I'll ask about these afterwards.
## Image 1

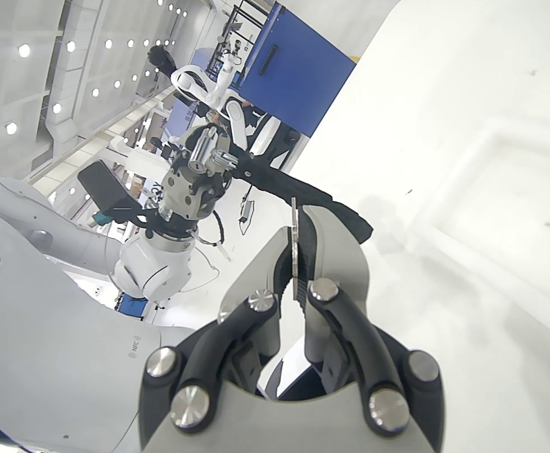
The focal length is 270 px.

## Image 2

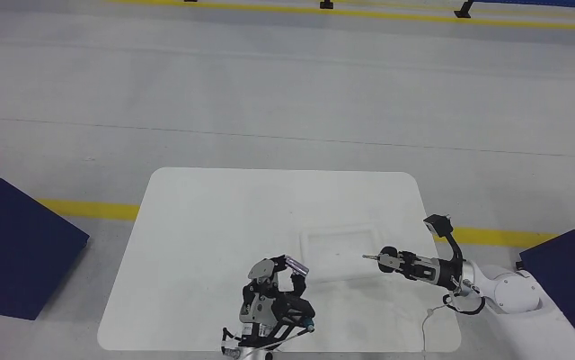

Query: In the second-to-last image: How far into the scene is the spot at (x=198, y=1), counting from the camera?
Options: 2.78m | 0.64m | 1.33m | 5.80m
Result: 5.80m
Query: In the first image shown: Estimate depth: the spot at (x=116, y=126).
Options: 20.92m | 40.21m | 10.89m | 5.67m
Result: 5.67m
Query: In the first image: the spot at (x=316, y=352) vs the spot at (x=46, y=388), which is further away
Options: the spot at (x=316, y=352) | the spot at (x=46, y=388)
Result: the spot at (x=46, y=388)
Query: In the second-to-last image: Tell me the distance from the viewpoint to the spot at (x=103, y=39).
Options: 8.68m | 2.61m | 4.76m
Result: 4.76m
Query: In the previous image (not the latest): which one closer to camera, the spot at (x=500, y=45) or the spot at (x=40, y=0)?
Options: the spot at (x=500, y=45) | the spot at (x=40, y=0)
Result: the spot at (x=500, y=45)
